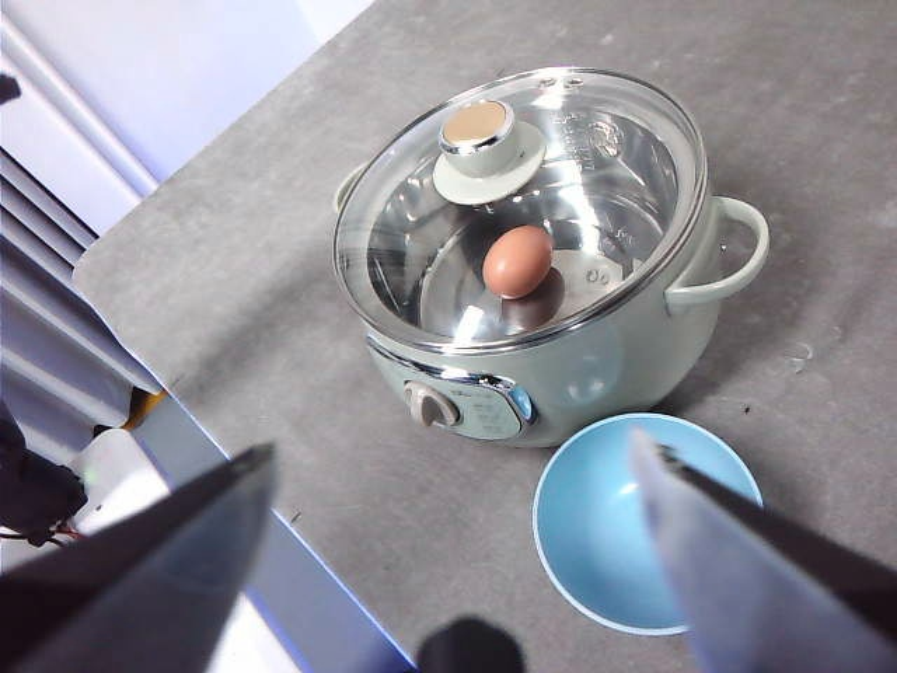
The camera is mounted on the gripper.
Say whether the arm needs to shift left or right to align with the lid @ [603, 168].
Right

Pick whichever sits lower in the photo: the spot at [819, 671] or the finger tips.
The spot at [819, 671]

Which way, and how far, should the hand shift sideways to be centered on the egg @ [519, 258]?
0.042 metres right

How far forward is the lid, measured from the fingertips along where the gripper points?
0.346 metres

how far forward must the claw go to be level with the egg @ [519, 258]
0.308 metres

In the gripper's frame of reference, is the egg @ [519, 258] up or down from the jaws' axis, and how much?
0.036 metres down

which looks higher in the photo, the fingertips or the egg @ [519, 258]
The egg @ [519, 258]

